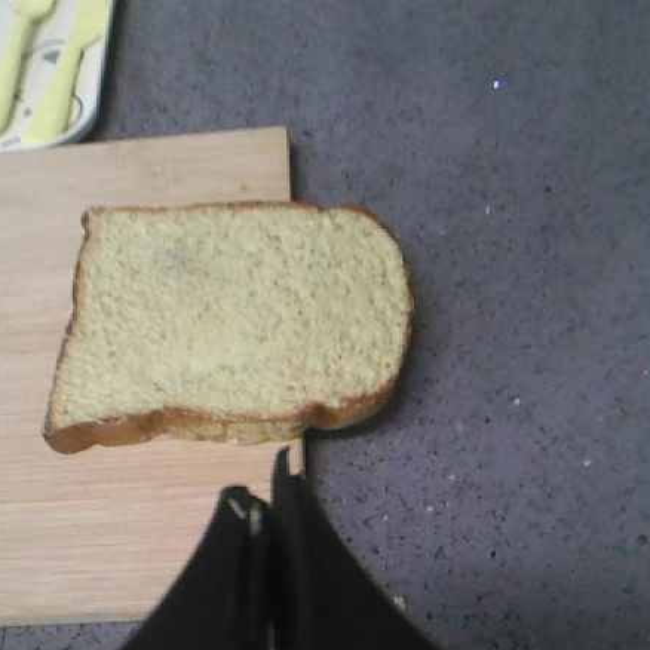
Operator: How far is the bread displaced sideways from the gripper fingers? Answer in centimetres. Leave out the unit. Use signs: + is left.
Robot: +1.0
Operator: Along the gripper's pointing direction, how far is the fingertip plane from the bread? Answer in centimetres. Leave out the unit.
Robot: 17.8
